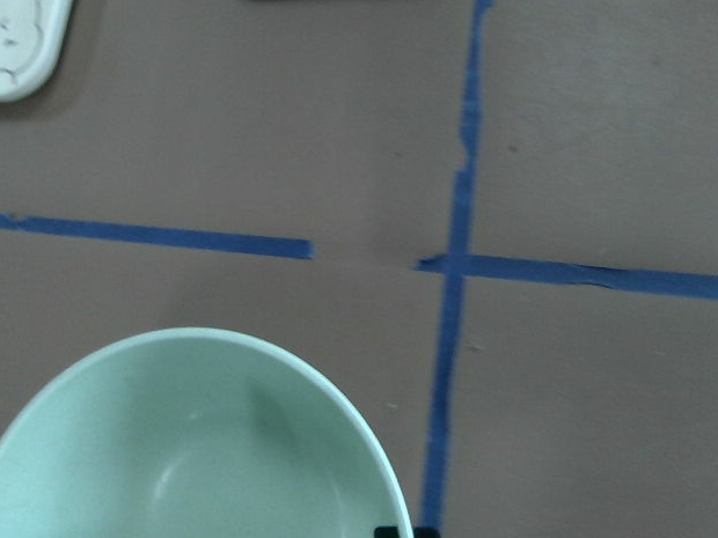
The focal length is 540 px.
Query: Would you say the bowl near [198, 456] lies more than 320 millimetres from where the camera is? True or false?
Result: false
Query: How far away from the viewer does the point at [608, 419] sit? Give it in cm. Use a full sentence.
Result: The camera is separated from the point at [608, 419] by 22.0 centimetres.
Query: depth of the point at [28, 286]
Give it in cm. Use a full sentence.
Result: Relative to the camera, the point at [28, 286] sits at a depth of 31.1 centimetres.
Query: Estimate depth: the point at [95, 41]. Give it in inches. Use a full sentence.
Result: From the lens, the point at [95, 41] is about 13.2 inches away.
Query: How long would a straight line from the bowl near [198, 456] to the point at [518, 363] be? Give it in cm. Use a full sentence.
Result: The actual distance between the bowl near [198, 456] and the point at [518, 363] is close to 13.8 centimetres.
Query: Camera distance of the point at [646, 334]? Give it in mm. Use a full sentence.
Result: From the lens, the point at [646, 334] is about 222 millimetres away.
